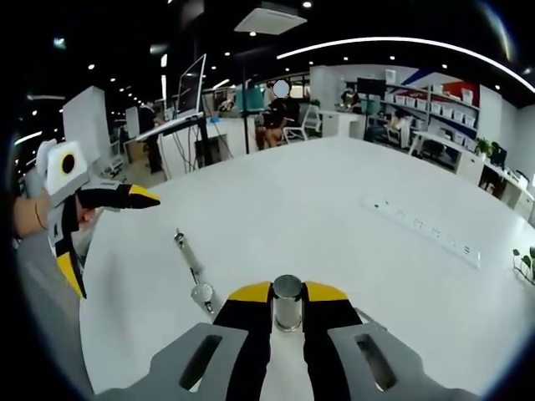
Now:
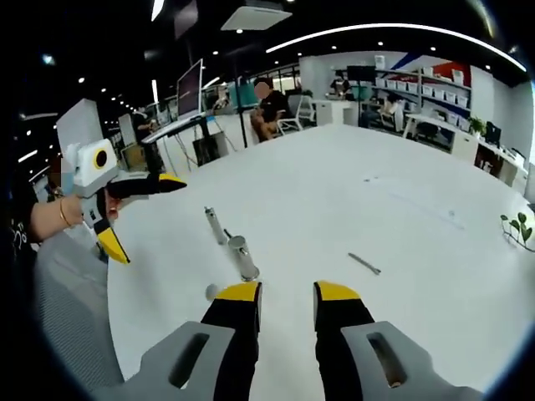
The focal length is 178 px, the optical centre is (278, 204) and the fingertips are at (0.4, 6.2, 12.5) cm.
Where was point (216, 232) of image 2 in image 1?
[188, 258]
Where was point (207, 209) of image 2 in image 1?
[178, 234]
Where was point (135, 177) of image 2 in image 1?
[105, 186]
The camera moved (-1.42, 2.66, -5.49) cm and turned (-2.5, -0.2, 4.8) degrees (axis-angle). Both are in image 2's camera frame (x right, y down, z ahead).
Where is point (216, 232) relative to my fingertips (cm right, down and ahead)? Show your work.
Same point in image 1: (188, 258)
Lens distortion: too large to triangulate
Depth ≈ 25.1 cm
Right of the camera ≈ -9.2 cm
Down from the camera ≈ 4.2 cm
Offset = (right, down, depth) − fingertips = (-9.2, 4.2, 25.1) − (0.4, 6.2, 12.5) = (-9.6, -2.0, 12.6) cm
Is that point where the fingertips would close? no
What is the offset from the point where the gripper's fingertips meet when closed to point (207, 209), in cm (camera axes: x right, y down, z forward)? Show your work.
Same point in image 1: (178, 234)
Lens distortion: too large to triangulate
Depth ≈ 23.3 cm
Right of the camera ≈ -9.9 cm
Down from the camera ≈ 0.7 cm
Offset = (right, down, depth) − fingertips = (-9.9, 0.7, 23.3) − (0.4, 6.2, 12.5) = (-10.3, -5.5, 10.8) cm
Is that point where the fingertips would close? no
